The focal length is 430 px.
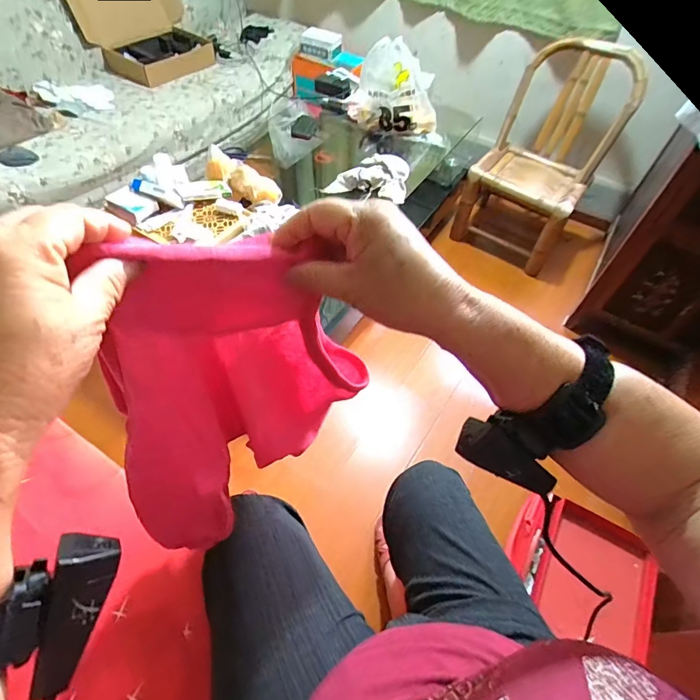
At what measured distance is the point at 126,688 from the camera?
1.676ft

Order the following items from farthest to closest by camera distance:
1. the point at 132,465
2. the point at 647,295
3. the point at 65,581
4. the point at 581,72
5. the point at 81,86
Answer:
the point at 81,86
the point at 647,295
the point at 581,72
the point at 132,465
the point at 65,581

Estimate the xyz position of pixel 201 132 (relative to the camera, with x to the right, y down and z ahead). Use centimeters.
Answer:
(-63.4, -93.0, 182.2)

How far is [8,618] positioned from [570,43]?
1.92 metres

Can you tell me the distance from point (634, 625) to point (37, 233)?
1108mm

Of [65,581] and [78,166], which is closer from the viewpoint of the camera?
[65,581]

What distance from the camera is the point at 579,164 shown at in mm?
1761

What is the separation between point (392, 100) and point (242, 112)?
91.7 cm

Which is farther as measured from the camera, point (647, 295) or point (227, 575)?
point (647, 295)

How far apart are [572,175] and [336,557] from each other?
157.3 centimetres

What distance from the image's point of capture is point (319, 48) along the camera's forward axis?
6.624 feet

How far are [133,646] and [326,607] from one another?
0.836 ft

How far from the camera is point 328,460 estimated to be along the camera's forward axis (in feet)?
4.06

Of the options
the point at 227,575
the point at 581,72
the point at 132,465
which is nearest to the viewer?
the point at 132,465

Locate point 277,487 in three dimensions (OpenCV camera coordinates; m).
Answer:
(-0.207, 0.394, 1.216)

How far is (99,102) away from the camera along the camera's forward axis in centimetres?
175.3

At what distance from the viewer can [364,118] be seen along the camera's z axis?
59.08 inches

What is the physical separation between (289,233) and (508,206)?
186.2cm

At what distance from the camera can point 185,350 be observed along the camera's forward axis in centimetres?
31.7

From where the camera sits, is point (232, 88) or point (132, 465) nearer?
point (132, 465)

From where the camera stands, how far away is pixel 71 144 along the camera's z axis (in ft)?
5.02

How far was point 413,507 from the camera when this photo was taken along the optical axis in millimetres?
648

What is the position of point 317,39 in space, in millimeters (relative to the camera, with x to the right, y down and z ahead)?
(-152, -1468, 2010)
